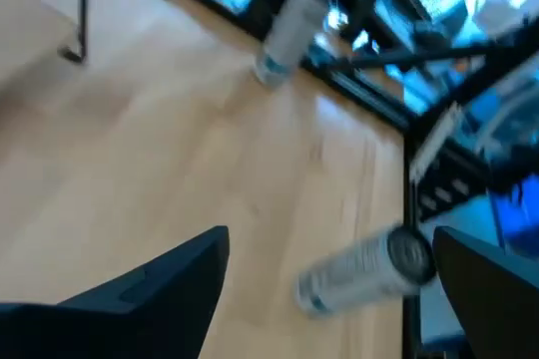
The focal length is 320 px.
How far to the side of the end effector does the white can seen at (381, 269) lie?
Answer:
55 mm right
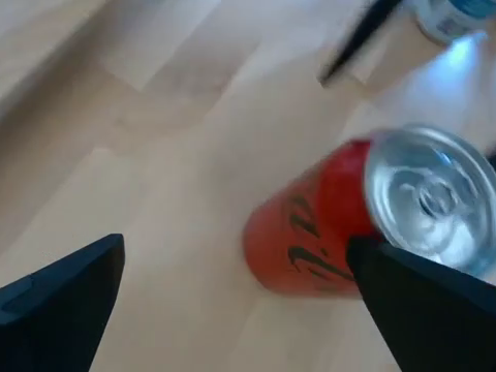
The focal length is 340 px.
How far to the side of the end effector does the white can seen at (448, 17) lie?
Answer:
203 mm right
